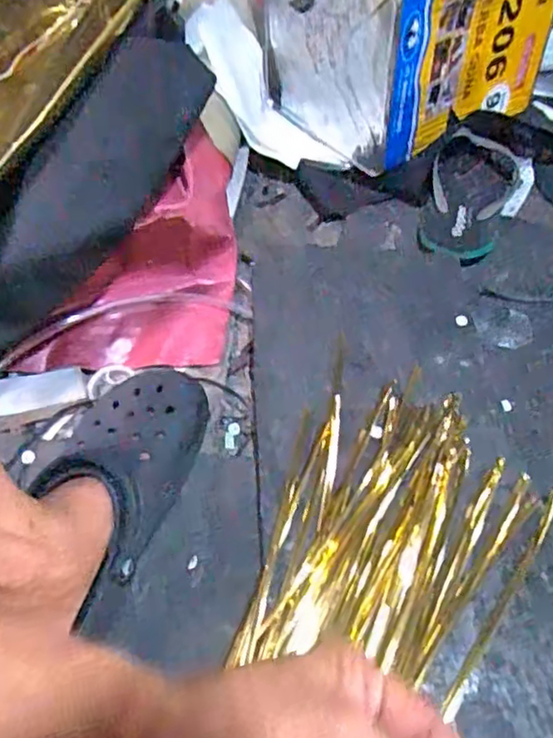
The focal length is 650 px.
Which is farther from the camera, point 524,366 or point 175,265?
point 175,265

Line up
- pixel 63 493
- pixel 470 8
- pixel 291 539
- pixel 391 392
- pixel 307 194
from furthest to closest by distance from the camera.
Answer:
pixel 307 194
pixel 470 8
pixel 391 392
pixel 291 539
pixel 63 493

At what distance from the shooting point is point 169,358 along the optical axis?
63.8cm

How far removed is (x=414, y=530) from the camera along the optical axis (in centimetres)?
53.2

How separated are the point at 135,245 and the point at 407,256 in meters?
0.296

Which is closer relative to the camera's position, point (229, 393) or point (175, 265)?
point (229, 393)

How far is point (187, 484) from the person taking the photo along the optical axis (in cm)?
56.5

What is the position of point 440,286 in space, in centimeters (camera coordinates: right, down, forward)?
(17.3, -8.7, 67.7)

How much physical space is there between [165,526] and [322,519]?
0.426 ft

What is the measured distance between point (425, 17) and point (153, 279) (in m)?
0.385

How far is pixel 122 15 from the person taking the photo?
69.3 cm

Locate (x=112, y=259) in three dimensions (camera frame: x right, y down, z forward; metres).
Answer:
(-0.173, -0.116, 0.686)

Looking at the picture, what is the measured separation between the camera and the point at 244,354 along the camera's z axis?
0.651m

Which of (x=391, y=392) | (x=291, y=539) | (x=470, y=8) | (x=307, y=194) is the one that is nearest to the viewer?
(x=291, y=539)

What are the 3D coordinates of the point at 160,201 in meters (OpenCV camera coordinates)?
(-0.122, -0.176, 0.679)

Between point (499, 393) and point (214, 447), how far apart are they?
0.272 meters

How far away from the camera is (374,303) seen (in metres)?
0.671

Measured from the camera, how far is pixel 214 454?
585mm

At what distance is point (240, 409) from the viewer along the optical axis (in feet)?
2.034

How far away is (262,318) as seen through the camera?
0.681m

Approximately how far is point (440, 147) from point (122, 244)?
1.295 feet

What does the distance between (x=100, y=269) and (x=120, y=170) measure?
104 mm

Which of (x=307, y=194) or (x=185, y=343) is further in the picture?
(x=307, y=194)
